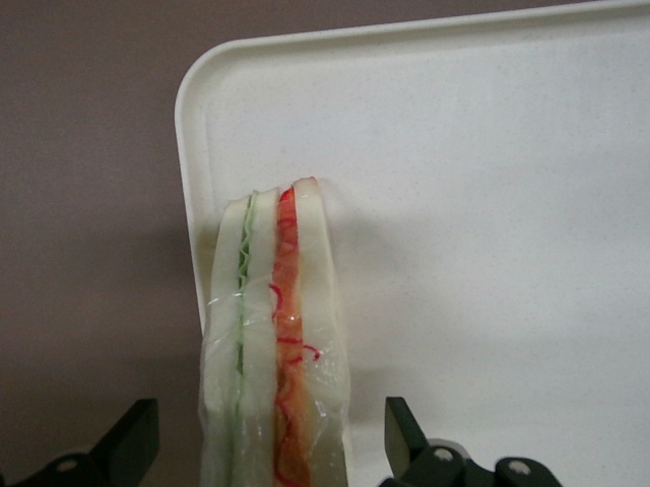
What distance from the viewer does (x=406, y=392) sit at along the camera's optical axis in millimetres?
210

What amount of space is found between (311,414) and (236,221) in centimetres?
9.8

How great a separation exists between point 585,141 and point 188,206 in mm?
192

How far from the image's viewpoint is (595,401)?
202 millimetres

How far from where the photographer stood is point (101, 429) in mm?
234

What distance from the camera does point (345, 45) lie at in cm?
18.3

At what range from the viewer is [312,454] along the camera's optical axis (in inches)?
4.99

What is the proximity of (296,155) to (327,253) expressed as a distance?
2.15 inches

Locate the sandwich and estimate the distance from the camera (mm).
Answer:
[273, 354], 144 mm

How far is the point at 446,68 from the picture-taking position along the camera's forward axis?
183mm

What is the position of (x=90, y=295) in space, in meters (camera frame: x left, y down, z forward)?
(0.133, 0.026, 0.220)

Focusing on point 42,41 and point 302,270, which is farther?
point 42,41

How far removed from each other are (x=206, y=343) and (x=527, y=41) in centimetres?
19.3

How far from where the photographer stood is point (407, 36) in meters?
0.180

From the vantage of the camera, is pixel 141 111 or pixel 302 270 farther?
pixel 141 111

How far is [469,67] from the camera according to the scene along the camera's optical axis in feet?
0.597

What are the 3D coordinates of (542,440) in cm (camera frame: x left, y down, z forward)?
(-11.4, 10.2, 20.8)

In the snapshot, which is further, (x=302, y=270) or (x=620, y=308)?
(x=620, y=308)
